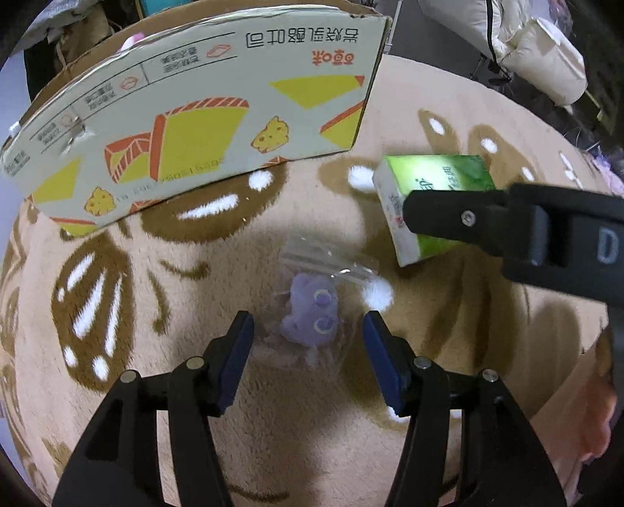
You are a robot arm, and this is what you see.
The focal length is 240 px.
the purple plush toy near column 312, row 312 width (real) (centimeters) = 2.7
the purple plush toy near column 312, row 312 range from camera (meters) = 0.122
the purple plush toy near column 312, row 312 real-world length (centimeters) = 4.1
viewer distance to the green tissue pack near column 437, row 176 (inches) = 4.1
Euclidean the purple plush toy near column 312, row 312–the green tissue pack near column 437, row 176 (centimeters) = 9.5
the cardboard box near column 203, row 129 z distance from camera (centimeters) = 11.0
